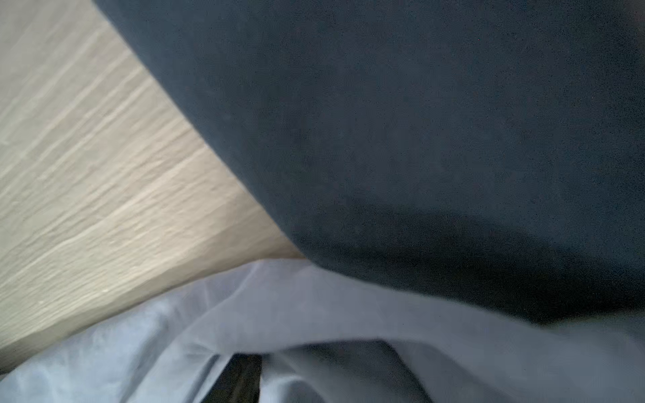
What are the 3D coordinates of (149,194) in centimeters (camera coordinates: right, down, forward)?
(-7.3, -0.3, 9.9)

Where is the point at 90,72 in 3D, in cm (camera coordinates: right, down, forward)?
(-9.2, -5.0, 9.3)

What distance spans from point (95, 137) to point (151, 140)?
3.0cm

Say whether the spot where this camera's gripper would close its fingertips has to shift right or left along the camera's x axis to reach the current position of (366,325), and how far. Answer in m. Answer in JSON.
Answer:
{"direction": "right", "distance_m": 0.018}

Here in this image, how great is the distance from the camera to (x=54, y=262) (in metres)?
0.12

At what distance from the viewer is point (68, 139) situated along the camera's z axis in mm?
103

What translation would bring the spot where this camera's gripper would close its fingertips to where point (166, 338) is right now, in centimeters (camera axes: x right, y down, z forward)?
(-7.5, 1.4, 1.9)

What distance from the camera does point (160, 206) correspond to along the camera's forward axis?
0.10m

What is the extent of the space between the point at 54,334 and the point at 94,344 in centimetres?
3.8

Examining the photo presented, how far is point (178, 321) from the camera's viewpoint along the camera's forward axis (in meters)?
0.11

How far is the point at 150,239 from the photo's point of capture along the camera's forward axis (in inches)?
4.13

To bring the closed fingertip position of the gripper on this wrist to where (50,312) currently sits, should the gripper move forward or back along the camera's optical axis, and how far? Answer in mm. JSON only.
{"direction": "forward", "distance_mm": 38}

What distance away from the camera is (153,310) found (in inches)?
4.38

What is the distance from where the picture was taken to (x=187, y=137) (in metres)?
0.09

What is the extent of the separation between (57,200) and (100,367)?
0.292ft

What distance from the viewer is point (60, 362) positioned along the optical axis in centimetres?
13.5

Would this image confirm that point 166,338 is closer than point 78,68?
No

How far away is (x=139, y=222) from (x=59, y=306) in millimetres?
87

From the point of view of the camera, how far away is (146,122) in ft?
0.30

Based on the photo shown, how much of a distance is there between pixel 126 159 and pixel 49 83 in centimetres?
4.6

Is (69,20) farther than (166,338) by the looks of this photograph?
No

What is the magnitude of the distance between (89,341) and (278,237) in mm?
130

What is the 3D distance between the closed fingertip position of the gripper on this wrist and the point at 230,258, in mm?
46

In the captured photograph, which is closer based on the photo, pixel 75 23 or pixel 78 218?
pixel 75 23

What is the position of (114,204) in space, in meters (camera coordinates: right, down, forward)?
(-0.093, 0.001, 0.105)
